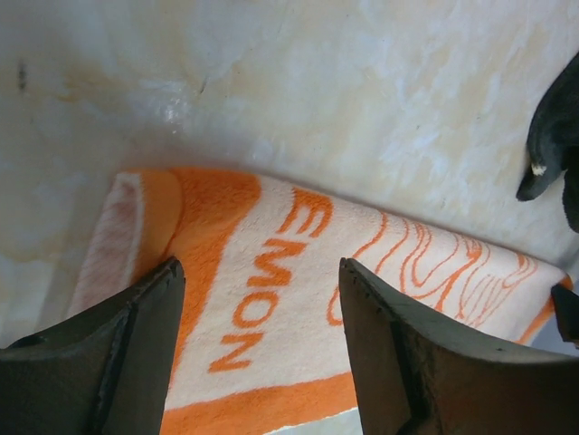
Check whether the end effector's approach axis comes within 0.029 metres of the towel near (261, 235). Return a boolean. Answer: true
